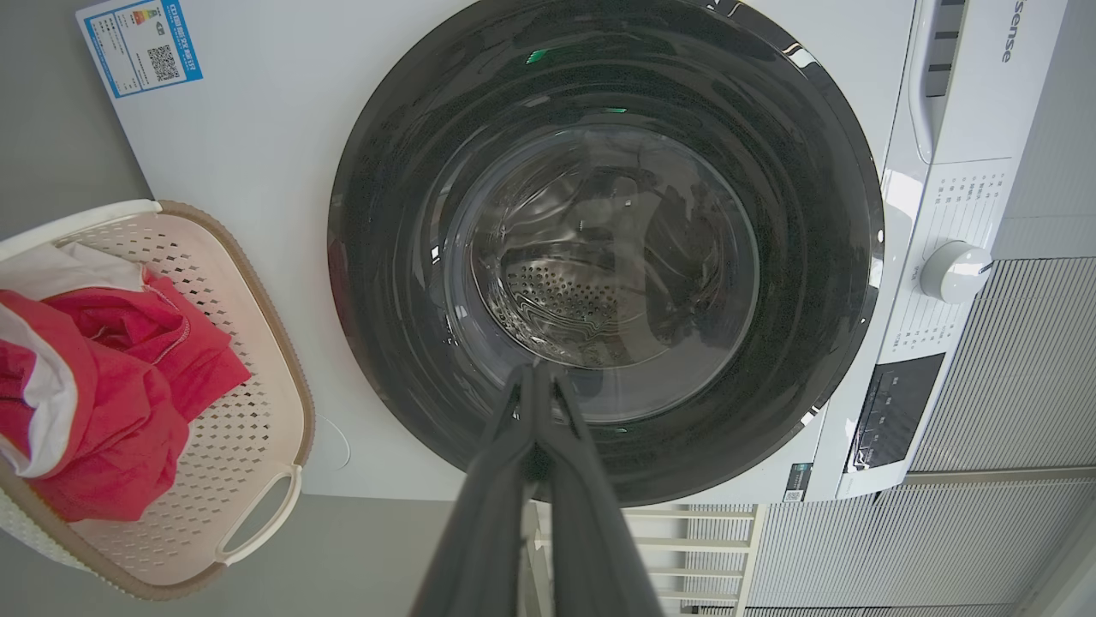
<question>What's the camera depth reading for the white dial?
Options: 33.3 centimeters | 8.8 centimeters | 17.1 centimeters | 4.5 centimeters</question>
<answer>33.3 centimeters</answer>
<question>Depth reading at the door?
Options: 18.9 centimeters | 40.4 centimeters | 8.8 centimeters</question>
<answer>40.4 centimeters</answer>
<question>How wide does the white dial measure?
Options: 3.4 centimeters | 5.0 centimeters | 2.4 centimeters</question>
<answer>5.0 centimeters</answer>
